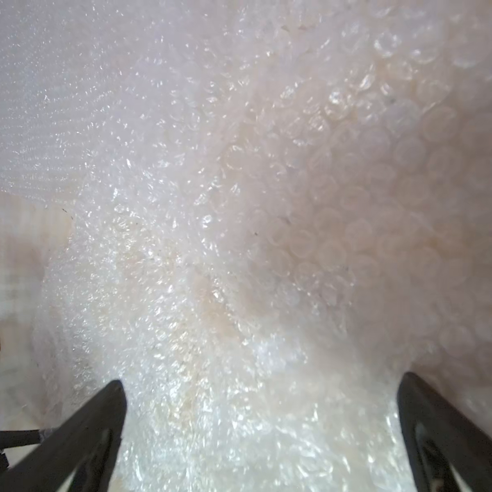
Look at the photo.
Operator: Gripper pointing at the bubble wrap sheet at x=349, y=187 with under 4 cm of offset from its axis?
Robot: no
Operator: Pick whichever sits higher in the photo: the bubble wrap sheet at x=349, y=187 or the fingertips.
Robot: the bubble wrap sheet at x=349, y=187
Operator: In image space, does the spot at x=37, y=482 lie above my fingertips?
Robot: no
